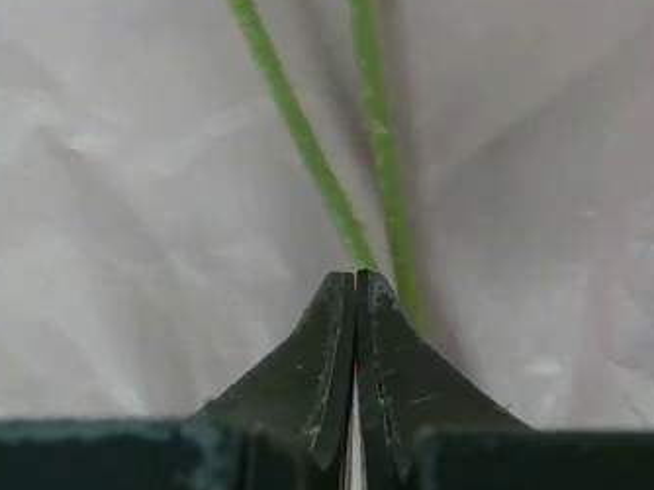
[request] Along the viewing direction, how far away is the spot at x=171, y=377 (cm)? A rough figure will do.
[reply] 18 centimetres
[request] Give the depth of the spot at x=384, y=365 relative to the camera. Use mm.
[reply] 95 millimetres
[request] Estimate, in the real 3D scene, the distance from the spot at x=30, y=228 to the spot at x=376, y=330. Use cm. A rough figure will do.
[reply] 10 centimetres
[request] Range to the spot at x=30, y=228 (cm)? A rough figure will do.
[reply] 18 centimetres
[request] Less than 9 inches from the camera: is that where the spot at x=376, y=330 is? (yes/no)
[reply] Yes
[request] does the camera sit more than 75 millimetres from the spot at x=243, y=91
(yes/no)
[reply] Yes
